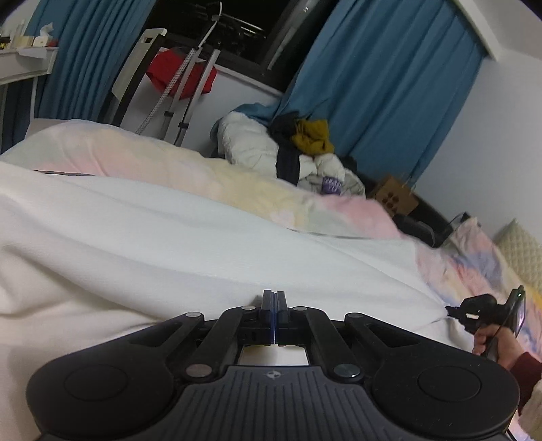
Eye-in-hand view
- From where this photo was taken, how far away is point (356, 183)?
- 52.1 inches
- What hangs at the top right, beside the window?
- A blue curtain hangs there.
- Find the depth of the bedspread near (257, 193).
- 19.7 inches
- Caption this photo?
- A wrist-camera view shows a white sheet spread over a bed while another gripper holds its edge at the right.
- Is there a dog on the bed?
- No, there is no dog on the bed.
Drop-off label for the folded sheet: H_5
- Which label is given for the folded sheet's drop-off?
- The folded sheet's drop-off label is H_5.
